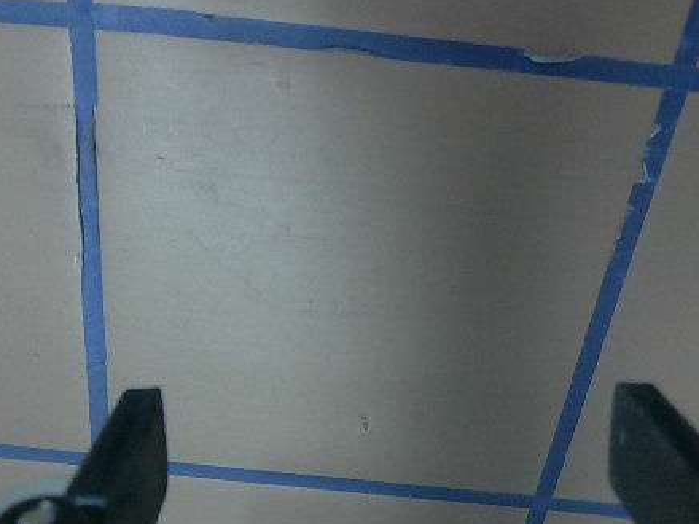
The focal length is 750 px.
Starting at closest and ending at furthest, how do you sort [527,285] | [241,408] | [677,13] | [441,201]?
[677,13] < [441,201] < [527,285] < [241,408]

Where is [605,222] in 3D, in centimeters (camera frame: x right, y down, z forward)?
(11.2, -1.8, 32.8)

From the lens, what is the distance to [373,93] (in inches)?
11.83

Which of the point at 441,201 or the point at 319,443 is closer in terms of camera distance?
the point at 441,201

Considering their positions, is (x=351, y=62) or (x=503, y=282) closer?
(x=351, y=62)

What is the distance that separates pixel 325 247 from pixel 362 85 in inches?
3.01

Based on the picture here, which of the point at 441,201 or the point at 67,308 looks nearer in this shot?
the point at 441,201

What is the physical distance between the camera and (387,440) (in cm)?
39.2

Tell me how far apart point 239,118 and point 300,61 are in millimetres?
35

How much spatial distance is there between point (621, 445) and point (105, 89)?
24.3 cm

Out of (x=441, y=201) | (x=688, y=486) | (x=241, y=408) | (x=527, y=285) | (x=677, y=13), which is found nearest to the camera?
(x=688, y=486)

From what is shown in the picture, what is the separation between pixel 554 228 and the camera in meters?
0.330

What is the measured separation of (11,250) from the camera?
339 millimetres

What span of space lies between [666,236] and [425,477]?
17.6cm

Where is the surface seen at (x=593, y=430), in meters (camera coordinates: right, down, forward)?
(0.124, 0.086, 0.387)

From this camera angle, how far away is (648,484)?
0.129m

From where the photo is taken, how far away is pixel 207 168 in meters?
0.318

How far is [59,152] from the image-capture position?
31.4cm

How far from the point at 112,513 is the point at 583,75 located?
0.826 ft

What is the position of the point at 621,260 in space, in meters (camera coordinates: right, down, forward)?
(0.122, -0.001, 0.338)

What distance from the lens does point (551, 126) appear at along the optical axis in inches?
12.09

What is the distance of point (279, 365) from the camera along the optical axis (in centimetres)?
36.9

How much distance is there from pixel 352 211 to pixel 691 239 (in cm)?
15.1
